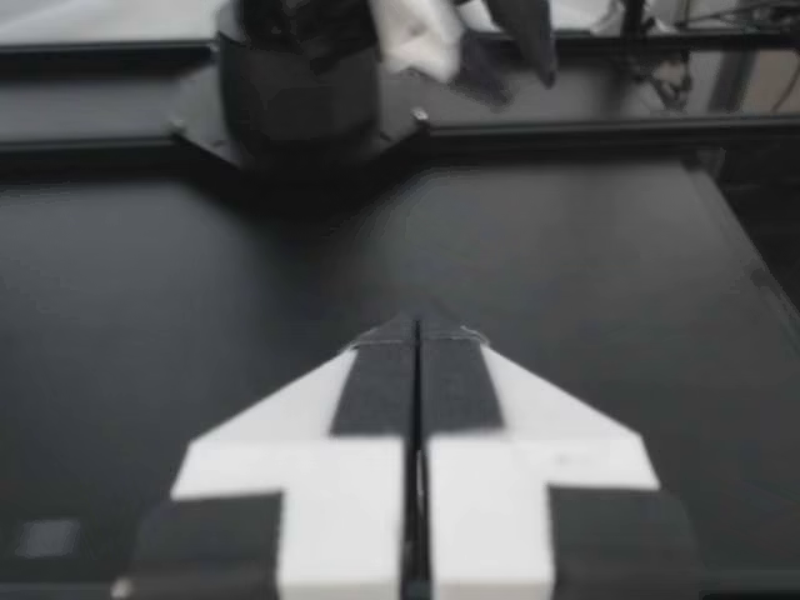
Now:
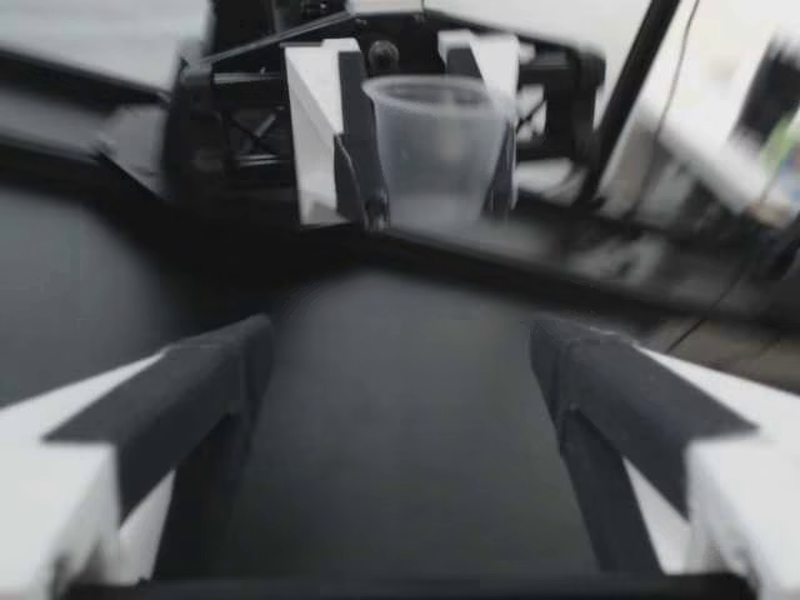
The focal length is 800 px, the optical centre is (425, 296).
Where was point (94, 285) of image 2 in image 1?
[205, 260]
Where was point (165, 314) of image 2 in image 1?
[268, 271]
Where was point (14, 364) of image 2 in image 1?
[165, 352]
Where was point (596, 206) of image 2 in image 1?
[648, 26]
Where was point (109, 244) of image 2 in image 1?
[205, 214]
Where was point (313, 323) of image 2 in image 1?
[391, 244]
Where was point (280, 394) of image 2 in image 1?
[376, 323]
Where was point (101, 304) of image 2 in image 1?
[215, 277]
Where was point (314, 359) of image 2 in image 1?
[398, 281]
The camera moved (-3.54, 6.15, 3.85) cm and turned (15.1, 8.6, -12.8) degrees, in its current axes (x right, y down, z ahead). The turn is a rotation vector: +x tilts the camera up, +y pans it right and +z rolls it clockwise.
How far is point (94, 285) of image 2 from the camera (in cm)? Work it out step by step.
In image 1: (205, 260)
Lens distortion: small
With the camera's turn undone = (205, 260) rotated by (-15.1, -8.6, 12.8) degrees = (55, 410)
Shift in y = 410 - 285 = 125 px
Pixels from centre = 410 - 296 = 114 px
Depth = (focal length × move down - pixels from centre × move ahead) / shift = (800 × 6.15 - 114 × 3.85) / 125 = (4920 - 438.9) / 125 = 4481.1 / 125 = 35.8 cm
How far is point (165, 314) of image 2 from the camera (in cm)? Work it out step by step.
In image 1: (268, 271)
Lens distortion: small
With the camera's turn undone = (268, 271) rotated by (-15.1, -8.6, 12.8) degrees = (120, 436)
Shift in y = 436 - 314 = 122 px
Pixels from centre = 436 - 296 = 140 px
Depth = (focal length × move down - pixels from centre × move ahead) / shift = (800 × 6.15 - 140 × 3.85) / 122 = (4920 - 539) / 122 = 4381 / 122 = 35.9 cm
